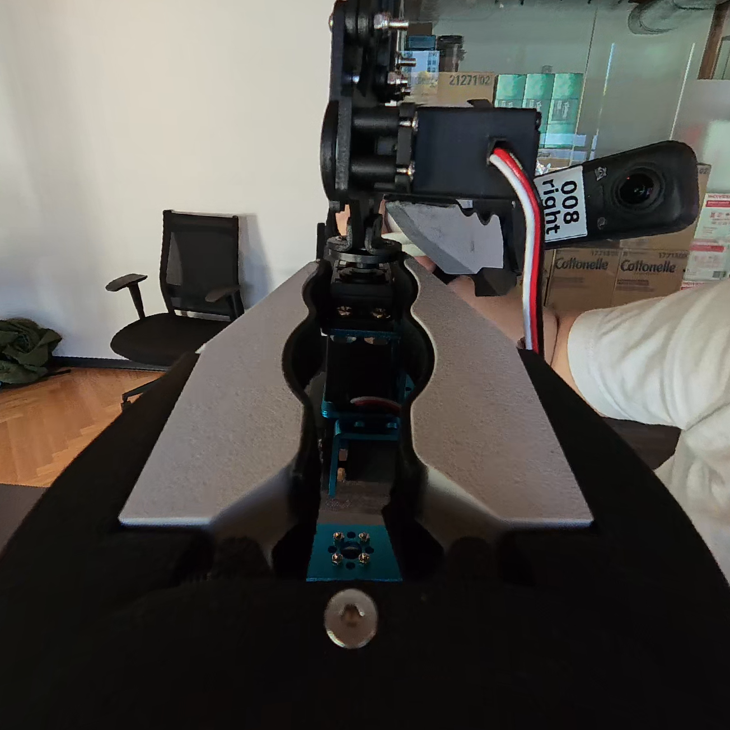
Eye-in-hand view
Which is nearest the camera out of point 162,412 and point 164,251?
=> Point 162,412 is nearer the lens.
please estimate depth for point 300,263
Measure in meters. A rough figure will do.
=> Depth: 2.4m.
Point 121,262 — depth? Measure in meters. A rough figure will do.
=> Roughly 2.5m from the viewpoint.
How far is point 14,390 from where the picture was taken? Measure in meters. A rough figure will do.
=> It's 2.7m away.
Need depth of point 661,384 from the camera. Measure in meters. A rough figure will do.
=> The camera is 0.4m from point 661,384.
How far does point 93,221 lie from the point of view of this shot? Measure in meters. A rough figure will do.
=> About 2.4m.
